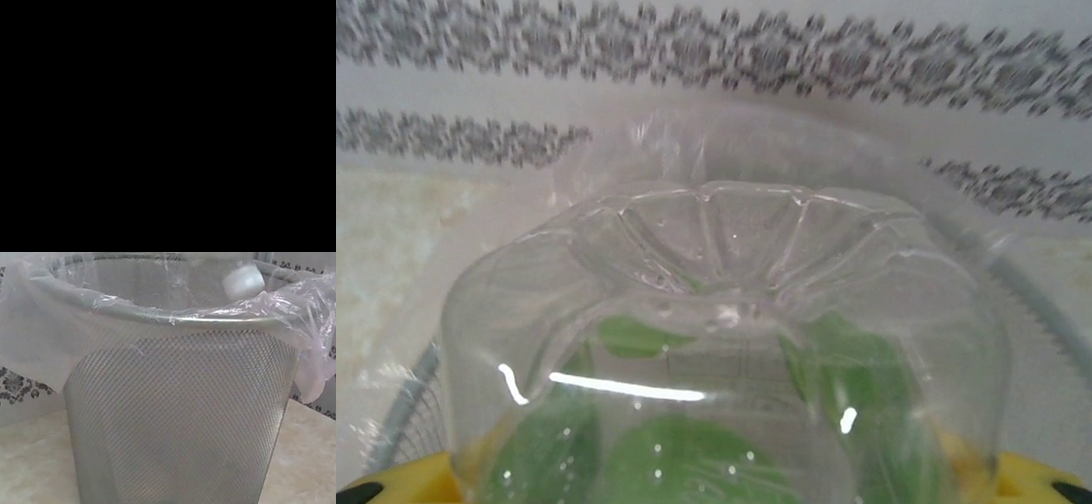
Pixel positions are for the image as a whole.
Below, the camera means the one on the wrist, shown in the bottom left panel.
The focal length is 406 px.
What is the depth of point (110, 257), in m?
0.451
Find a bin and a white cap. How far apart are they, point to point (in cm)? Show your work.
Bin: pixel (173, 441), depth ~ 33.3 cm
White cap: pixel (244, 280), depth ~ 32.5 cm
Difference in the image plane ~ 14.2 cm
Depth difference = 33.3 - 32.5 = 0.8 cm
Distance = sqrt(difference in the image plane**2 + depth difference**2) = sqrt(14.2**2 + 0.8**2) = 14.2 cm
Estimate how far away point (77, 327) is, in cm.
29.6
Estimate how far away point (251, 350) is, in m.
0.302
